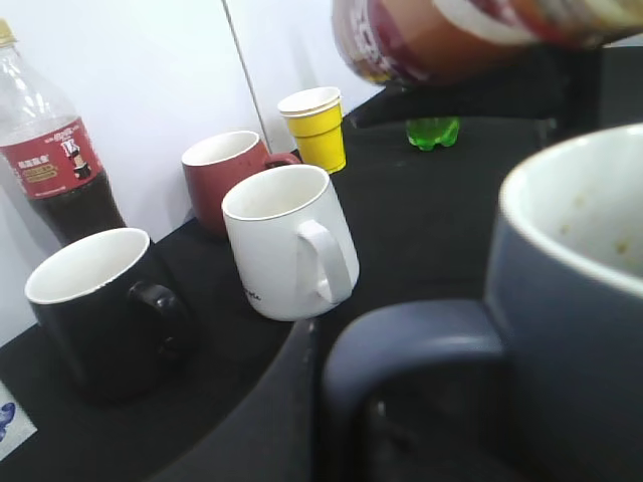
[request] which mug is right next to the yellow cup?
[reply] the red mug
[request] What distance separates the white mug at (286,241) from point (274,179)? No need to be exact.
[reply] 8 cm
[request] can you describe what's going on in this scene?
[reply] several mugs in different colours, a yellow cup and a bottle of dark soda are set out on a black surface in front of a pale wall. a big blue-grey mug is blurry in the foreground, and a reddish object hangs into view at the top. something green and shiny sits farther back.
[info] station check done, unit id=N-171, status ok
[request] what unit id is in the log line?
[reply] the unit id is N-171.
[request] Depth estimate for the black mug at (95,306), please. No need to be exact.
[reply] 30 cm
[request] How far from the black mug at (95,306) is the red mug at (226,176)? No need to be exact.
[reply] 19 cm
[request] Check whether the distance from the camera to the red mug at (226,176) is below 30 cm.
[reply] no
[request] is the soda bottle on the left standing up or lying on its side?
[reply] it's standing upright.
